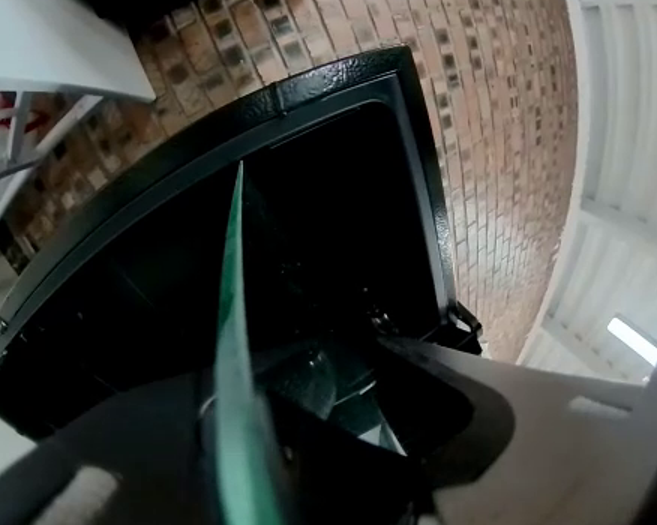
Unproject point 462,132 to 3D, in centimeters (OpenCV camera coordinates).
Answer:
(41.6, -39.8, 56.0)

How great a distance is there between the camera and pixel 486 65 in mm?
446

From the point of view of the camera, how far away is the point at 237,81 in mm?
371

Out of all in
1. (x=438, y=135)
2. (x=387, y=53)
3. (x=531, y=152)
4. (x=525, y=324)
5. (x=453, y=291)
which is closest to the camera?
(x=387, y=53)

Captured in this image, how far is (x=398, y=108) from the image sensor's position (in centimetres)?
14.2

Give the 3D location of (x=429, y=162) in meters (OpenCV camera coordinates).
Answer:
(0.088, -0.086, 0.172)

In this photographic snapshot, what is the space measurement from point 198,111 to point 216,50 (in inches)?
5.36

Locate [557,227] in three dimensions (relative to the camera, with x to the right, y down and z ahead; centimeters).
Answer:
(150.0, -18.6, 105.9)

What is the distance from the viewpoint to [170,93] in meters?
0.346

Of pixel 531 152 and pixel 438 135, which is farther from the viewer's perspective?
pixel 531 152

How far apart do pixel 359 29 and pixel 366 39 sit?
31mm

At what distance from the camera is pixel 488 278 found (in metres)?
1.032

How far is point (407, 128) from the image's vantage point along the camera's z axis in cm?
15.1

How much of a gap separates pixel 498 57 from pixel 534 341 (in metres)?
3.762

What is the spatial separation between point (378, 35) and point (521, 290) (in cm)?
172.2

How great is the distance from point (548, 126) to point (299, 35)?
3.591ft

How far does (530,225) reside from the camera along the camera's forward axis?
3.062 feet

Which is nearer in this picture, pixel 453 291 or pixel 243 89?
pixel 453 291

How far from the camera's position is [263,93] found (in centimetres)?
11.9

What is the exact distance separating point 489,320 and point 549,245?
0.669 meters

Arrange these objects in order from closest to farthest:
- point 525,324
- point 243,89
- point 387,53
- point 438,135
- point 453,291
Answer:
point 387,53 < point 453,291 < point 243,89 < point 438,135 < point 525,324

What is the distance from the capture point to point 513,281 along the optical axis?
116.7 cm
